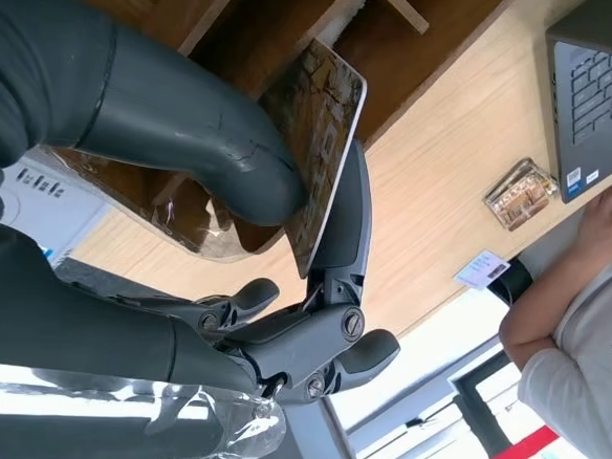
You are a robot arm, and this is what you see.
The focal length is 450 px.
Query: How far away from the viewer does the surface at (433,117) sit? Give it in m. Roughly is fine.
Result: approximately 0.3 m
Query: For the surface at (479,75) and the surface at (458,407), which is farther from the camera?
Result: the surface at (458,407)
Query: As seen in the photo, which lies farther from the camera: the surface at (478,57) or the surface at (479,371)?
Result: the surface at (479,371)
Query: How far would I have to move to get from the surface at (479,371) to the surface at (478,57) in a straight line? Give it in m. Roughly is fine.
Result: approximately 3.3 m
